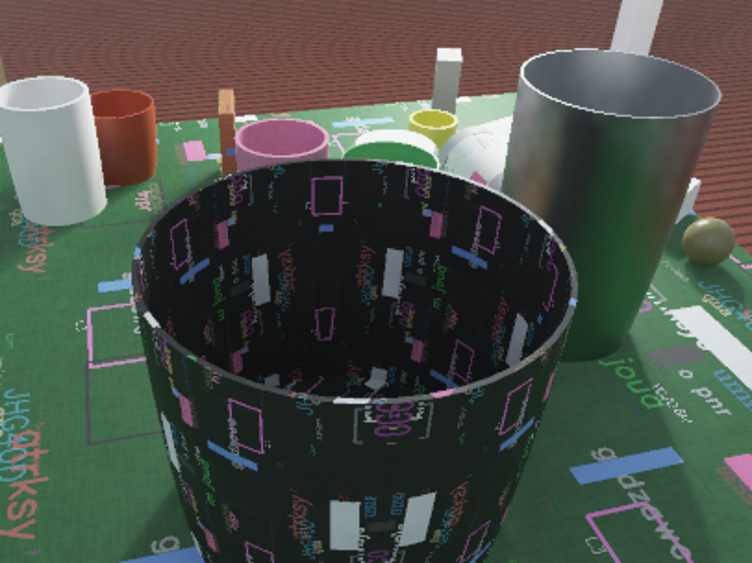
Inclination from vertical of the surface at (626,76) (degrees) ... 0
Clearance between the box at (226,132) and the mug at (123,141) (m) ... 0.061
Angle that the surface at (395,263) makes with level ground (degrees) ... 88
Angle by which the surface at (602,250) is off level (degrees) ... 88
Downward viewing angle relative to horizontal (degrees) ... 34
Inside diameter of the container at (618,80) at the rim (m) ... 0.115
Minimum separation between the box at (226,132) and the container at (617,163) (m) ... 0.266
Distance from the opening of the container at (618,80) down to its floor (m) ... 0.180
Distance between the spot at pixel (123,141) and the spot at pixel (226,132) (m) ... 0.098
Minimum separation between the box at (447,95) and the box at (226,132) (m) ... 0.233
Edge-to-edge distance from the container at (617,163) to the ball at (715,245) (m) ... 0.092
